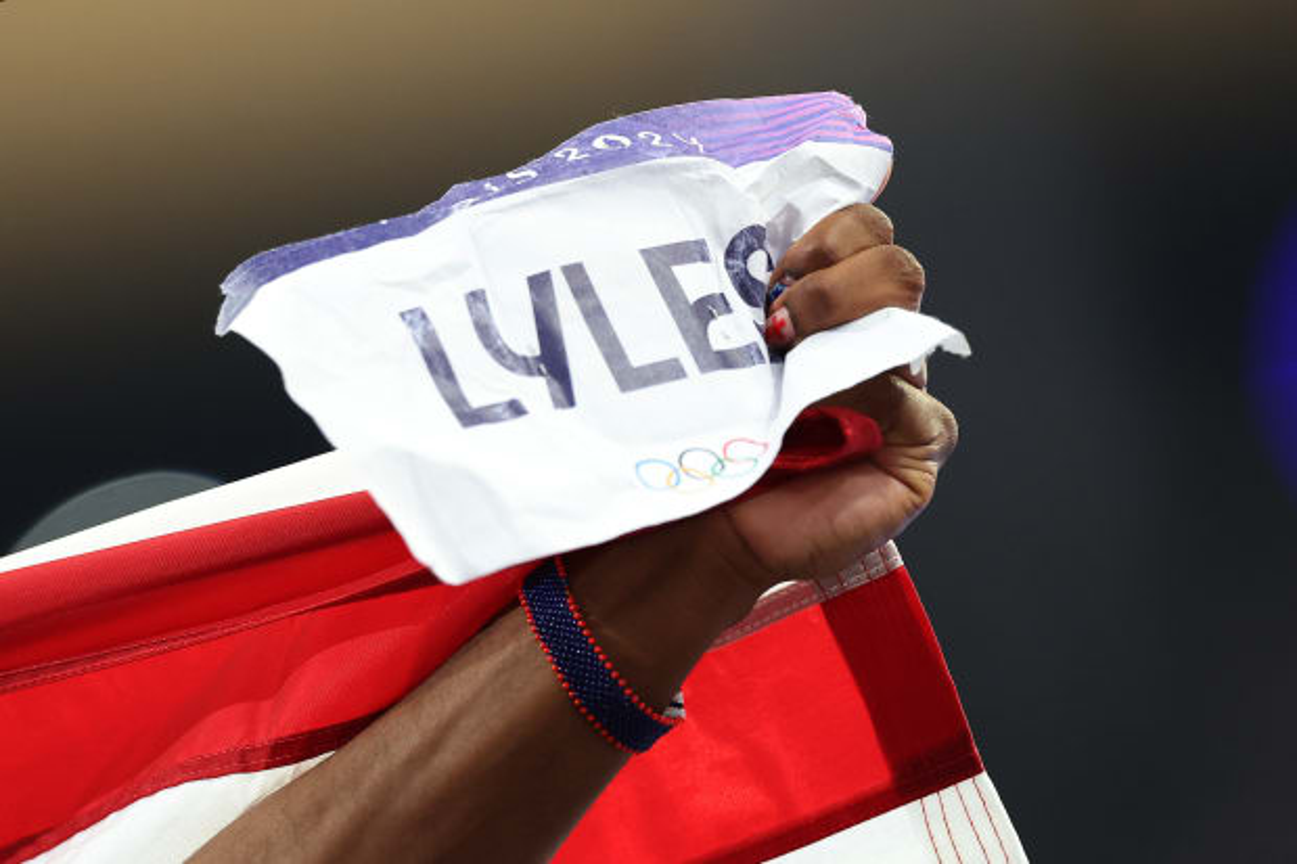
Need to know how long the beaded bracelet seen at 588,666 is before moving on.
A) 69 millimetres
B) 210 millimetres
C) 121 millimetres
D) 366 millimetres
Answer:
A
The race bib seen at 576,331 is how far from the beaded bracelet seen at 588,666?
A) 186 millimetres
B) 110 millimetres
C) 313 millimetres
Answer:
B
